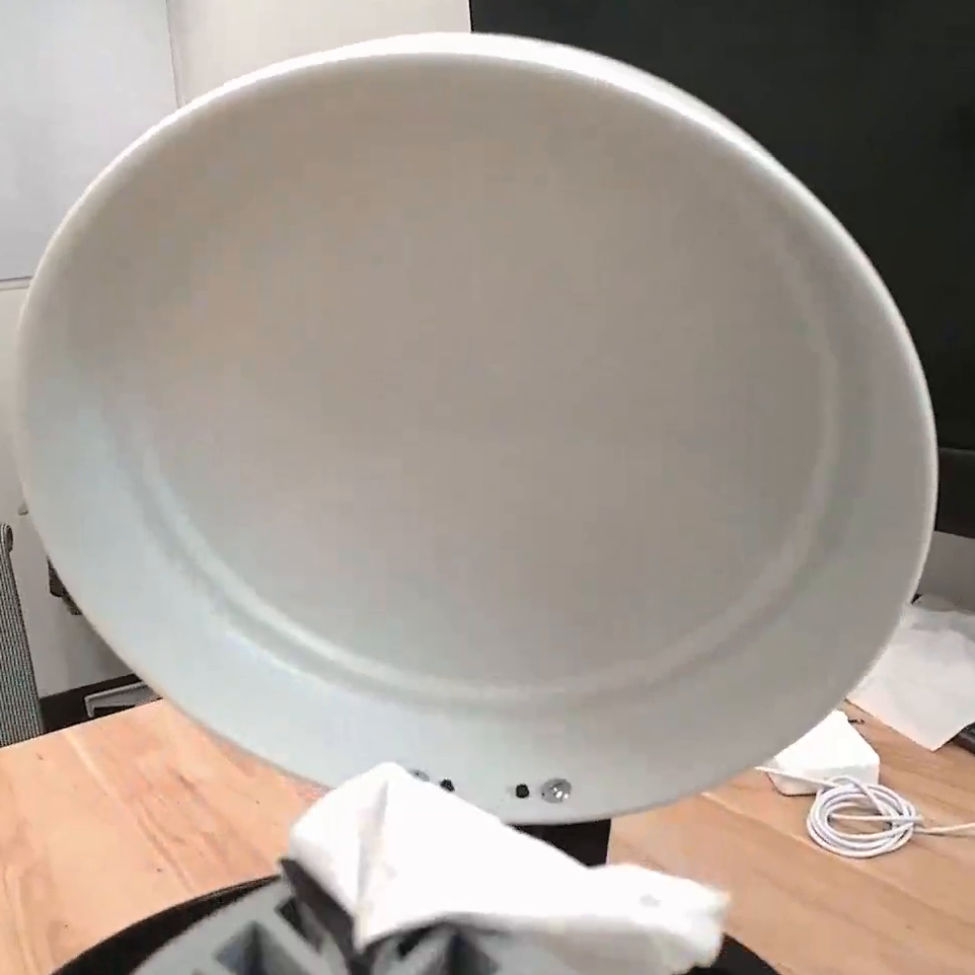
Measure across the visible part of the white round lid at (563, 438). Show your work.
True size ~ 16.4 cm
Edges: (19, 333), (935, 510)
Apparent size = sqrt((935 - 19)**2 + (510 - 333)**2) = 933 px
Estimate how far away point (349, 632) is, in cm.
25.3
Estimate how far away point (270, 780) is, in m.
0.790
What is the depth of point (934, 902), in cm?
56.1
